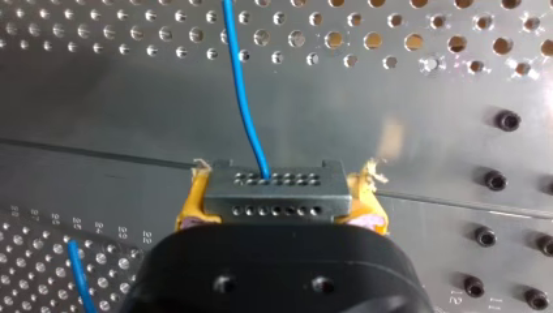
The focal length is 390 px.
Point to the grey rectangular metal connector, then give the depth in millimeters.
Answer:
[274, 189], 116 millimeters

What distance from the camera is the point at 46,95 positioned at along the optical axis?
0.893 feet

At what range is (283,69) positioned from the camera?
0.22m

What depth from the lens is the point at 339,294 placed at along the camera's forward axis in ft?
0.23

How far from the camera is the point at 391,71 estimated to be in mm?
203

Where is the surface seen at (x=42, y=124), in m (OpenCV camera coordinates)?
(-0.166, -0.026, 0.279)

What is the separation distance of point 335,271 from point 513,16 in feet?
0.56

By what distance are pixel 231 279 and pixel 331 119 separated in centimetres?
15.5

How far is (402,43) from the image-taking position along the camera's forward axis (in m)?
0.20

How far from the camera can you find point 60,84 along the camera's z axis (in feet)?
0.87

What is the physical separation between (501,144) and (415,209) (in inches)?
2.12

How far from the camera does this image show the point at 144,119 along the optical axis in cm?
25.3

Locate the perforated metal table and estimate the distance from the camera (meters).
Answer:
(391, 39), 0.199 meters

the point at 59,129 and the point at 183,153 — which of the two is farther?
the point at 59,129

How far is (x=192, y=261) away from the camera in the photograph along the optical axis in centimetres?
7.9

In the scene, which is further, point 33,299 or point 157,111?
point 33,299

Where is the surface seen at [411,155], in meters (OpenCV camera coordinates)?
(0.073, -0.003, 0.210)

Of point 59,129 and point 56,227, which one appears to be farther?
point 56,227

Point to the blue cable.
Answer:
[244,104]

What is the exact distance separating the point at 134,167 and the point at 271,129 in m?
0.10
